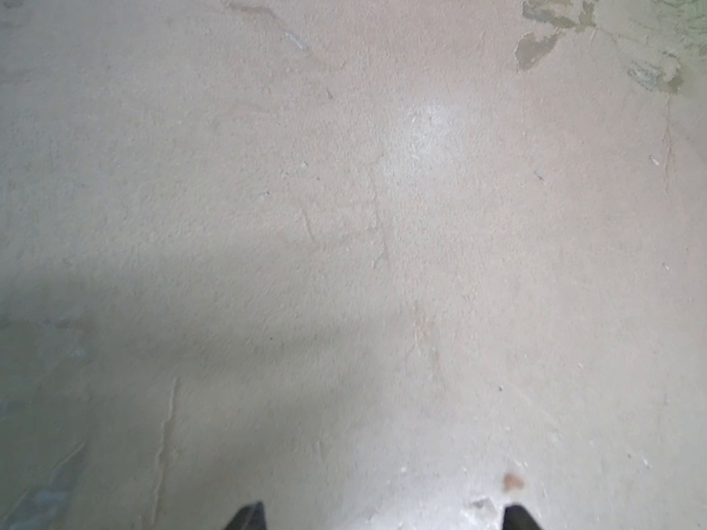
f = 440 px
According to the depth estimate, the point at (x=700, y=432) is 19 cm from the camera.
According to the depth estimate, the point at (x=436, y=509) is 15 cm from the camera.
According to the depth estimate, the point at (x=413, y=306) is 16 cm from the camera.
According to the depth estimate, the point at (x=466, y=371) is 17 cm from the camera.
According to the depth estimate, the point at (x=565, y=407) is 18 cm from the camera.
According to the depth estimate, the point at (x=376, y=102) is 17 cm from the camera.
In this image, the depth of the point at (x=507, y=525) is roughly 9 cm.
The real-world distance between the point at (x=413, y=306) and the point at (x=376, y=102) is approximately 8 cm.
